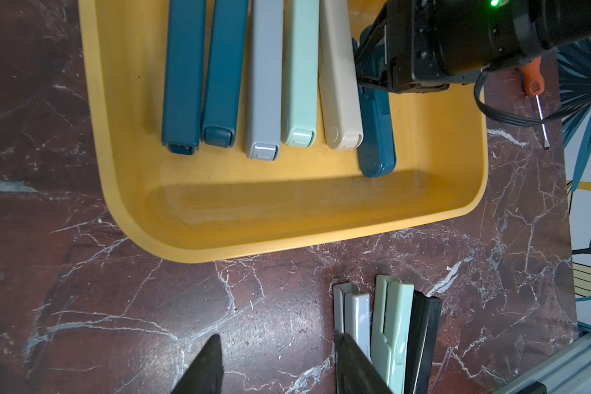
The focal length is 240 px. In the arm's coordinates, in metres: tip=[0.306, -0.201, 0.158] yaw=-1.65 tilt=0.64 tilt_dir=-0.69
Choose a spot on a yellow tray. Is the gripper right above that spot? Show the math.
Yellow tray: pixel (207, 206)
Spot straight below the gripper: (219, 272)
Error right in the picture ≈ -0.012 m
Error up in the picture ≈ 0.057 m
Picture right, in the arm's axes = (cos(yaw), sin(yaw)) = (cos(-1.65), sin(-1.65)) = (-0.079, -0.997)
Picture up, in the arm's axes = (-sin(yaw), cos(yaw)) = (0.997, -0.079)
Move = error right × picture right + error up × picture up = -0.012 × (-0.079, -0.997) + 0.057 × (0.997, -0.079) = (0.058, 0.007) m
New position = tip + move = (0.306, -0.201) + (0.058, 0.007) = (0.364, -0.194) m
Distance to move = √(0.058² + 0.007²) = 0.058 m
Lined up (within 0.02 m)? 0.058 ≥ 0.02, so no
